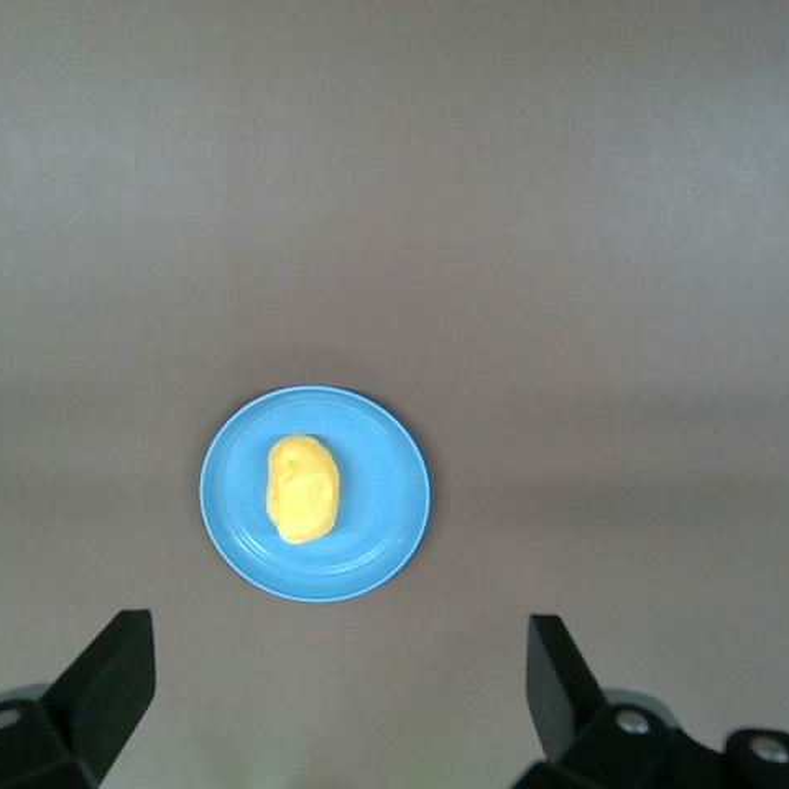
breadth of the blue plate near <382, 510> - 8 inches
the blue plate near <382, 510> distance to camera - 22 inches
